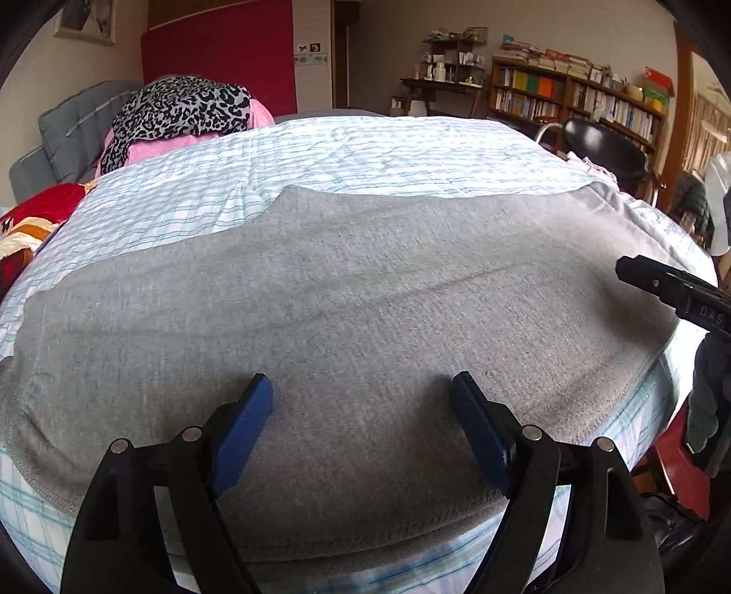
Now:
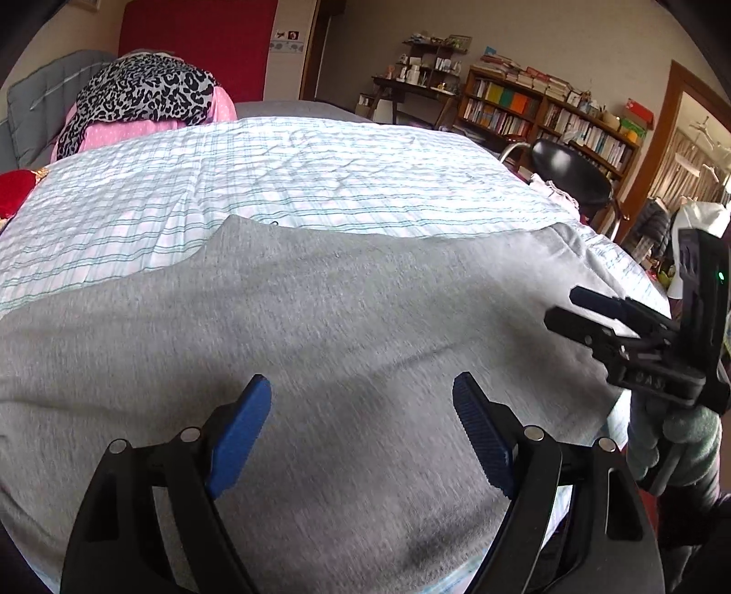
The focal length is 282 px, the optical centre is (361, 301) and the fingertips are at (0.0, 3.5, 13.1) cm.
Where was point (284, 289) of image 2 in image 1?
[344, 229]
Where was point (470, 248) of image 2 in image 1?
[512, 201]
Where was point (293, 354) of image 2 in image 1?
[355, 276]
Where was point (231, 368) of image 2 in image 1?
[295, 290]
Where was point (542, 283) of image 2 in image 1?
[585, 230]
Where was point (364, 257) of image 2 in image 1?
[416, 205]
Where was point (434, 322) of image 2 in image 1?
[485, 253]
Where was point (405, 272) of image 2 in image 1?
[454, 217]
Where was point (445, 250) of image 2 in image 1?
[489, 201]
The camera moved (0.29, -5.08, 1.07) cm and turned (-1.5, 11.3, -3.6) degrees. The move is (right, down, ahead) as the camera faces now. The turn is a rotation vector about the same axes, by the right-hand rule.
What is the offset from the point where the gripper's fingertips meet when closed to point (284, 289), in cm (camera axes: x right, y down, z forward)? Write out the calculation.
In image 1: (344, 229)
Lens distortion: small
Without the rotation = (344, 229) rotated by (1.5, -11.3, 3.6) degrees = (292, 216)
Disparity in y = 216 − 289 = -73 px
Pixels from centre = 216 − 301 = -85 px
Depth = (focal length × move down − pixels from centre × move ahead) ÷ disparity = (282 × (-5.08) − (-85) × 1.07) ÷ (-73) = (-1432.56 − (-90.95)) ÷ (-73) = -1341.61 ÷ (-73) = 18.4 cm
Right of the camera ≈ -5.2 cm
Down from the camera ≈ -0.8 cm
From the fingertips = (right, down, depth) − fingertips = (-5.2, -0.8, 18.4) − (0.0, 3.5, 13.1) = (-5.2, -4.3, 5.3) cm
Between the fingers? no
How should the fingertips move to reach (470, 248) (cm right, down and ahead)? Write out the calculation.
In image 1: (512, 201)
Lens distortion: too large to triangulate
Depth by eye ≈ 26.5 cm
Right of the camera ≈ 10.9 cm
Down from the camera ≈ -5.3 cm
From the fingertips = (right, down, depth) − fingertips = (10.9, -5.3, 26.5) − (0.0, 3.5, 13.1) = (10.9, -8.8, 13.4) cm
Between the fingers? no
